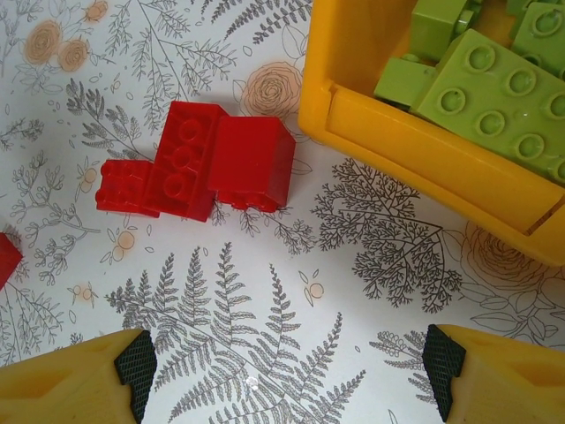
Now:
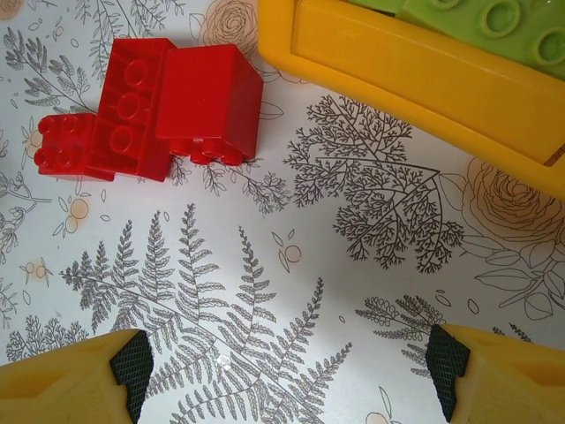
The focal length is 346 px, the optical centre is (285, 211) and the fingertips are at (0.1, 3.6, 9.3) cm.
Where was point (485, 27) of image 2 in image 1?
[478, 130]
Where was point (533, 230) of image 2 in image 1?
[519, 281]
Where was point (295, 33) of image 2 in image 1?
[330, 116]
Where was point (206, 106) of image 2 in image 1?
[252, 166]
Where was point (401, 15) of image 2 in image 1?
[415, 113]
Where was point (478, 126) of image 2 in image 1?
[474, 200]
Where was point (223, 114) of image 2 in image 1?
[266, 173]
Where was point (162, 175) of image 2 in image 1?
[205, 216]
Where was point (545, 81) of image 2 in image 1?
[523, 173]
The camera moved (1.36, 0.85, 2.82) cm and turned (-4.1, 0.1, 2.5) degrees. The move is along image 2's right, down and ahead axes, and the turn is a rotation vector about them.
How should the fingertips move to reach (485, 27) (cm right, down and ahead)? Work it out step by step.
Match in image 1: (478, 130)
Lens distortion: small
Corrected for the turn = (478, 130) rotated by (4.1, -0.1, -2.5) degrees = (477, 95)
Parallax in y = 95 − 27 = 68 px
Pixels from centre = 95 − 211 = -116 px
Depth = (focal length × move down − pixels from centre × move ahead) / parallax = (346 × 0.85 − (-116) × 2.82) / 68 = (294.1 − (-327.12)) / 68 = 621.22 / 68 = 9.1 cm
Right of the camera = (x − centre x) × depth / focal length = (485 − 285) × 9.1 / 346 = 5.3 cm
Down from the camera = (y − centre y) × depth / focal length = (27 − 211) × 9.1 / 346 = -4.8 cm
Offset = (right, down, depth) − fingertips = (5.3, -4.8, 9.1) − (0.1, 3.6, 9.3) = (5.2, -8.4, -0.2) cm
Is that point where the fingertips would close? no
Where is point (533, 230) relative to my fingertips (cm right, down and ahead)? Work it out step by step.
Match in image 1: (519, 281)
Lens distortion: small
Corrected for the turn = (519, 281) rotated by (4.1, -0.1, -2.5) degrees = (518, 245)
Parallax in x = 518 − 533 = -15 px
Pixels from centre = 518 − 285 = 233 px
Depth = (focal length × move right − pixels from centre × move ahead) / parallax = (346 × 1.36 − 233 × 2.82) / (-15) = (470.56 − 657.06) / (-15) = -186.5 / (-15) = 12.4 cm
Right of the camera = (x − centre x) × depth / focal length = (533 − 285) × 12.4 / 346 = 8.9 cm
Down from the camera = (y − centre y) × depth / focal length = (230 − 211) × 12.4 / 346 = 0.7 cm
Offset = (right, down, depth) − fingertips = (8.9, 0.7, 12.4) − (0.1, 3.6, 9.3) = (8.8, -2.9, 3.1) cm
Is that point where the fingertips would close? no
